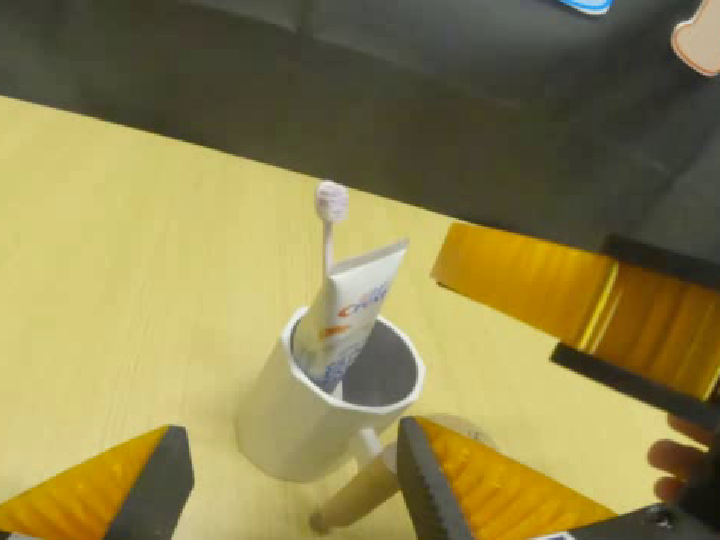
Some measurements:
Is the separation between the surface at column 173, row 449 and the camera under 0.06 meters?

no

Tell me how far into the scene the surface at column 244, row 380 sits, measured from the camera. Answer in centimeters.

32.2 centimeters

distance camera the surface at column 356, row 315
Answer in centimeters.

20.9 centimeters

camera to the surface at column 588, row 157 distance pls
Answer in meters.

0.664 meters

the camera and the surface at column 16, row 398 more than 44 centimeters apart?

no

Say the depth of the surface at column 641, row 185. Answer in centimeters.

70.6 centimeters

